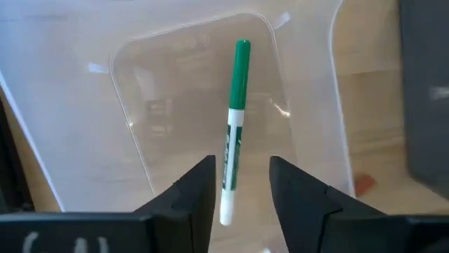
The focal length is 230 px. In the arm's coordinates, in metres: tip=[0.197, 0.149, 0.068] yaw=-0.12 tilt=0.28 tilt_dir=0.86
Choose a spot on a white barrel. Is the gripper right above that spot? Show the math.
White barrel: pixel (233, 133)
Where the gripper would land: (227, 145)
Gap right in the picture ≈ 0.004 m
Gap up in the picture ≈ 0.009 m
Picture right, in the arm's axes = (cos(yaw), sin(yaw)) = (cos(-0.12), sin(-0.12)) = (0.993, -0.120)
Picture up, in the arm's axes = (-sin(yaw), cos(yaw)) = (0.120, 0.993)
Move = gap right × picture right + gap up × picture up = 0.004 × (0.993, -0.120) + 0.009 × (0.120, 0.993) = (0.005, 0.008) m
Target = tip + move = (0.197, 0.149) + (0.005, 0.008) = (0.202, 0.157) m
Length of the move = √(0.005² + 0.008²) = 0.009 m
Lined up (within 0.02 m)? 0.009 < 0.02, so yes
